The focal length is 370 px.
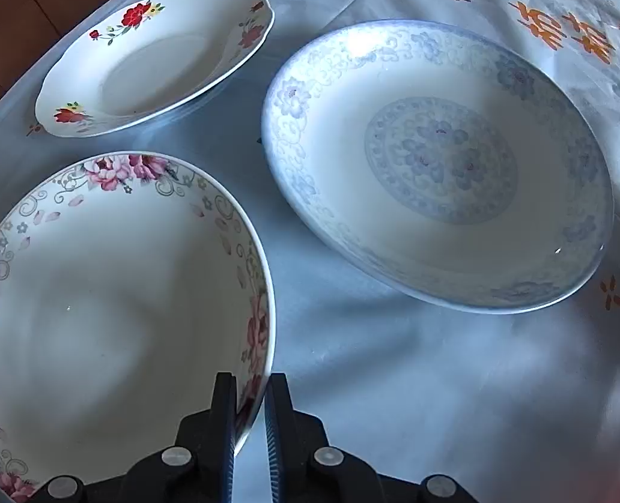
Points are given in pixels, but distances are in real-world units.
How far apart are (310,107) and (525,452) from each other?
19.4 centimetres

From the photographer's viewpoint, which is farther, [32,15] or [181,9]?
[32,15]

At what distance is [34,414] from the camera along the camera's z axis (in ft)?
0.43

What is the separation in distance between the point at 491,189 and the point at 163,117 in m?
0.19

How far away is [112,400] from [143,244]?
0.08m

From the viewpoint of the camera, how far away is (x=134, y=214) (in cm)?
16.7

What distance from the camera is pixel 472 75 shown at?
0.19 metres

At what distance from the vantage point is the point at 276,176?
5.64 inches

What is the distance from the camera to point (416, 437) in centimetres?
13.1

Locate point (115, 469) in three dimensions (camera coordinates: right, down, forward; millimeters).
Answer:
(-80, 93, 121)

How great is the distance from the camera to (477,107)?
192mm

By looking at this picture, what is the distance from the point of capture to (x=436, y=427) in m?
0.13

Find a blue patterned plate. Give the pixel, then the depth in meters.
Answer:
(440,157), 0.180 meters

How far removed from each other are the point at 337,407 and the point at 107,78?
279 mm

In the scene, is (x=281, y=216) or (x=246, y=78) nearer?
(x=281, y=216)

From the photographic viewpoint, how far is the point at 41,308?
0.16 metres

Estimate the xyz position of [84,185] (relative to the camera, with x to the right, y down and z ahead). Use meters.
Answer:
(-0.114, -0.037, 0.163)

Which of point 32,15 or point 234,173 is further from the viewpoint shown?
point 32,15
